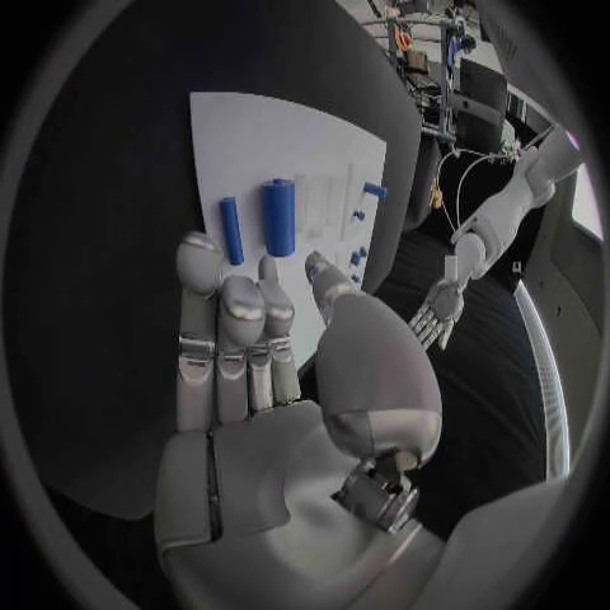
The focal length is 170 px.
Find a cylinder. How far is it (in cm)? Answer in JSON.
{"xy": [278, 216], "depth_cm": 14.4}
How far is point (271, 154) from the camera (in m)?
0.142
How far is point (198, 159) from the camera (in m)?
0.101
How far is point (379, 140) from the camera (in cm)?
25.9
